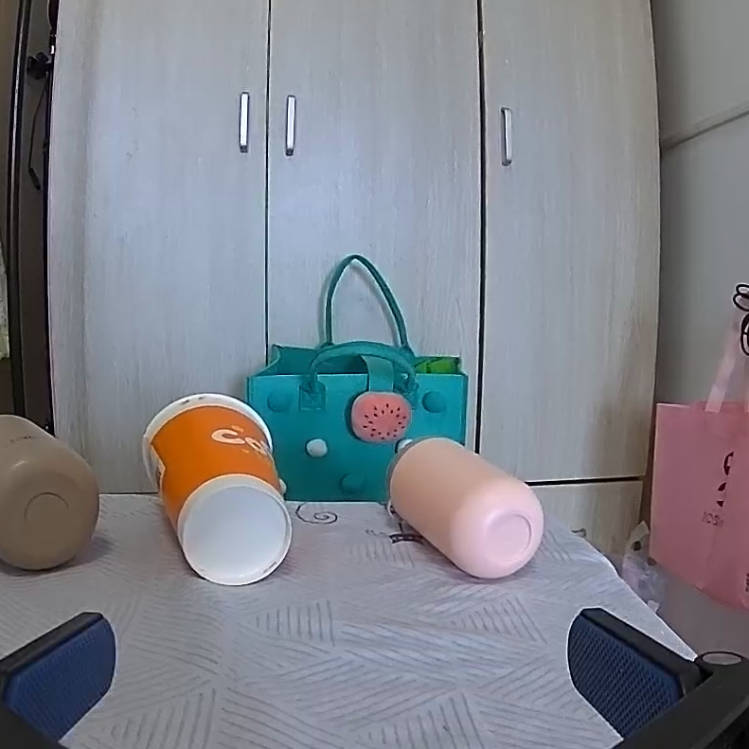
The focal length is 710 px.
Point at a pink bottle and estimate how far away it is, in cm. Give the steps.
Position in the image: (464, 506)
Endpoints: (438, 549), (490, 464)
Apparent span = sqrt((490 - 438)^2 + (549 - 464)^2) = 100 px
True span: about 5.7 cm
Depth = focal length * true span / apparent span = 710 * 5.7 / 100 = 40.5 cm
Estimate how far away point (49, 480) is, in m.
0.363
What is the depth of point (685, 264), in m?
1.108
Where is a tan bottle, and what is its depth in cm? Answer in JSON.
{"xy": [27, 492], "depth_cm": 35.7}
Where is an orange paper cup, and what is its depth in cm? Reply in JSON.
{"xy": [206, 450], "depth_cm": 39.8}
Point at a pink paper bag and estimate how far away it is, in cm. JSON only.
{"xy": [727, 475], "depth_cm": 87.3}
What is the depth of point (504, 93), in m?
1.051
